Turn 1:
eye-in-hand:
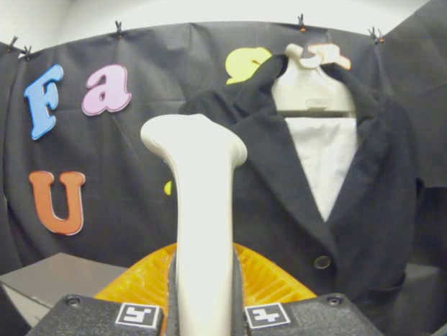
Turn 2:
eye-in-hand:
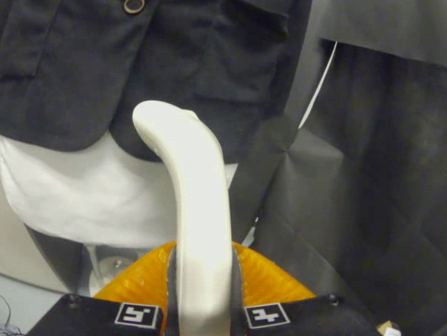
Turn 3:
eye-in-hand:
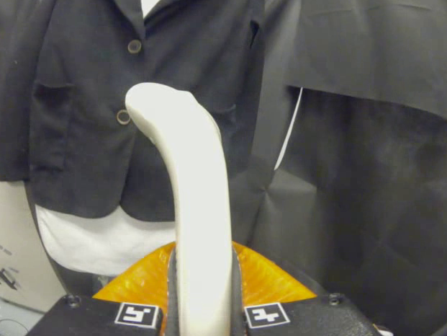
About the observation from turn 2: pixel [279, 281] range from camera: 0.095m
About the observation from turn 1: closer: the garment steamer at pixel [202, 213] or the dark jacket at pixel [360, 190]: the garment steamer
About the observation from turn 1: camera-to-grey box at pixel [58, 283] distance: 0.389m
